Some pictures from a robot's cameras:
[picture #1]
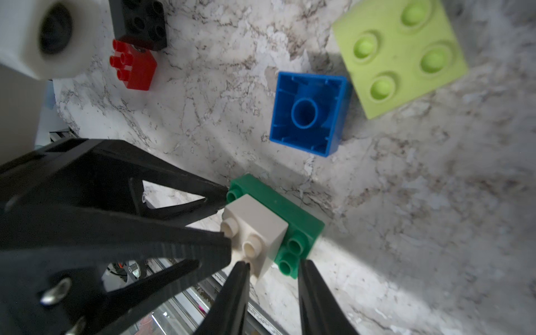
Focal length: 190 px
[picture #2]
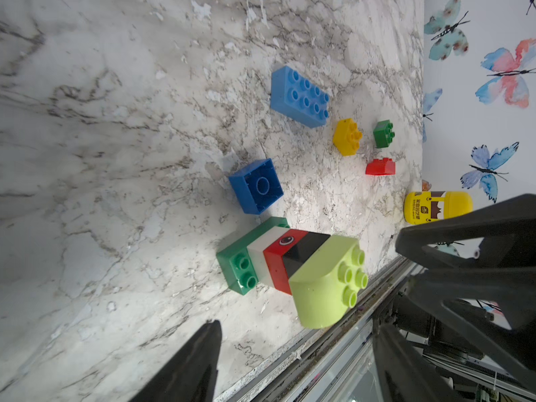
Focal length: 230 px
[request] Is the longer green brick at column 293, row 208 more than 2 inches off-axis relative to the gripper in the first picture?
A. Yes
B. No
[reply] B
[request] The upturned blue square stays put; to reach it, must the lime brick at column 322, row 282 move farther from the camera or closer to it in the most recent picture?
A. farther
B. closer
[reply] A
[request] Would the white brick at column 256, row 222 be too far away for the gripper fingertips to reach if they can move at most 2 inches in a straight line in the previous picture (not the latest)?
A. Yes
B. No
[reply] B
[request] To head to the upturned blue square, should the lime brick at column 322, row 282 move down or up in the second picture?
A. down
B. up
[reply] B
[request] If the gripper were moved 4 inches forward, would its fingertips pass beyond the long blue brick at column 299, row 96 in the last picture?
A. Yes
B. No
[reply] B
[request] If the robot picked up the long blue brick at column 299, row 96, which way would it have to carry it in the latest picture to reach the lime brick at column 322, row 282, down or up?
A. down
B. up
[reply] A
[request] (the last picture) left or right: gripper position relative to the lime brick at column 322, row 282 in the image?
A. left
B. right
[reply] A
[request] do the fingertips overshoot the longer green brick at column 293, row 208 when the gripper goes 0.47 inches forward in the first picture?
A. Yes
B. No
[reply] B
